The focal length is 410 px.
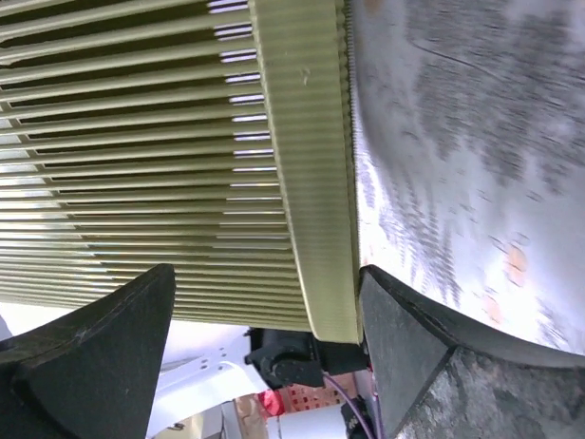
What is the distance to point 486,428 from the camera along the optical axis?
6.5cm

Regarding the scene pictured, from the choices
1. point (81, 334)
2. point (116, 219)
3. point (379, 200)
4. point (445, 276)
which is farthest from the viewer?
point (379, 200)

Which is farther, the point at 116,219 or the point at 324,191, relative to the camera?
the point at 116,219

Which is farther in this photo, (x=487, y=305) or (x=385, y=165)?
(x=385, y=165)

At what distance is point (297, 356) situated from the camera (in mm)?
494

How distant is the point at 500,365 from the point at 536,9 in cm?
10.4

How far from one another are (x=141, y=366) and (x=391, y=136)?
21.9cm

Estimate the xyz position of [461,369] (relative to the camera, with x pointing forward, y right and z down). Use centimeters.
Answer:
(7.3, 2.9, 2.6)

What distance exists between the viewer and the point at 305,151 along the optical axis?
0.108m

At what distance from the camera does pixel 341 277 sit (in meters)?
0.140

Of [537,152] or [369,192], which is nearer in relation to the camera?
[537,152]

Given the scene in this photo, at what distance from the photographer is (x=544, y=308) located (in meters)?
0.143

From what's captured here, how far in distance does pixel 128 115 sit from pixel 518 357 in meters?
0.119

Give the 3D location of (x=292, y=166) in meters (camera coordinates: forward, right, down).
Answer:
(0.112, 0.000, -0.014)

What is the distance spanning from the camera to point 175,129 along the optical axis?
125mm

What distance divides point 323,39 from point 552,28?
6.8 cm

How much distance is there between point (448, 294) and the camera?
0.232m

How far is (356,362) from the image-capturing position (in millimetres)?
505

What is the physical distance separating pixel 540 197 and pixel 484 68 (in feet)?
0.164

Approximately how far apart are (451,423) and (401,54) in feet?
0.654

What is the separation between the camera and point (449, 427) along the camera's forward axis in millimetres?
77

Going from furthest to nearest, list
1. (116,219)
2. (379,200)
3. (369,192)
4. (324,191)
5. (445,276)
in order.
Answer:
(369,192) → (379,200) → (445,276) → (116,219) → (324,191)

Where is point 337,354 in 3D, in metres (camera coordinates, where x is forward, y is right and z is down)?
(0.507, 0.054, 0.167)
